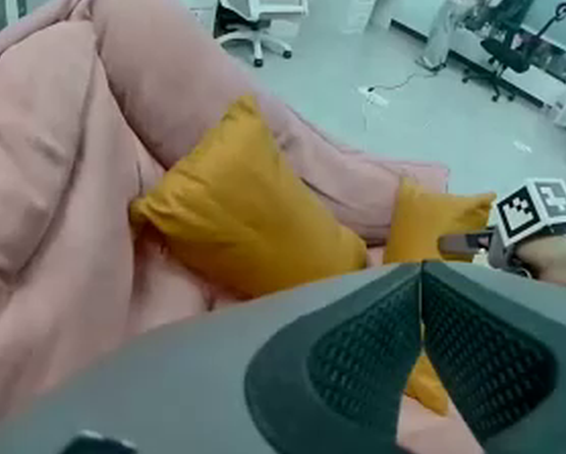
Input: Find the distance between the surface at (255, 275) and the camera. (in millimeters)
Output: 410 mm
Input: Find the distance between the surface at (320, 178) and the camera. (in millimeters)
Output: 509 mm
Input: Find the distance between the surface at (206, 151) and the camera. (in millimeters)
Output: 352 mm
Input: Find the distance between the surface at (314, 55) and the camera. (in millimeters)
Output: 2102 mm
